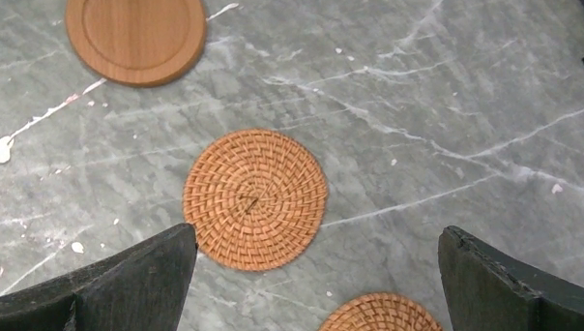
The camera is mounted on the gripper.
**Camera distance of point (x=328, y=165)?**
~30.8 cm

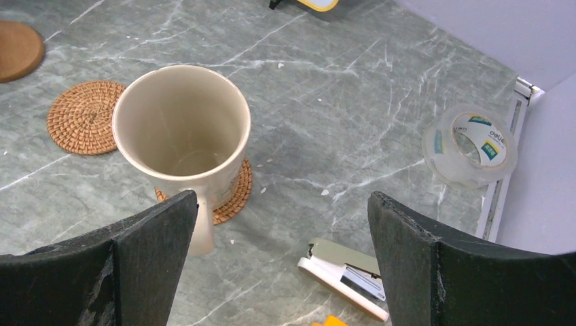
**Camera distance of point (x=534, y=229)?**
~37.3 cm

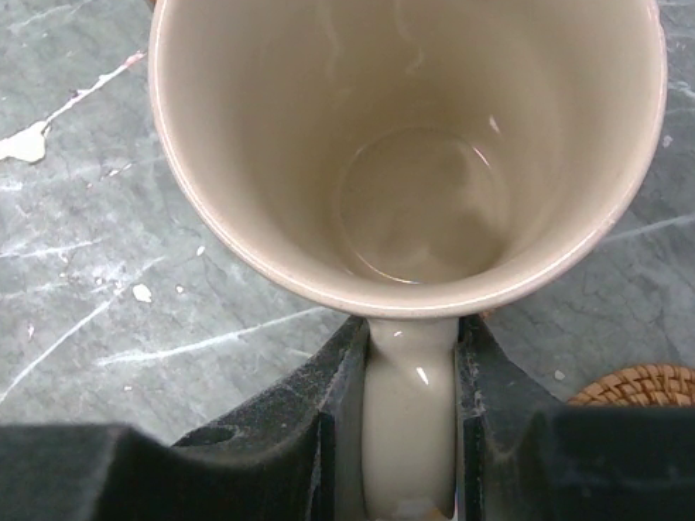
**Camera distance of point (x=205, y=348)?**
~25.8 cm

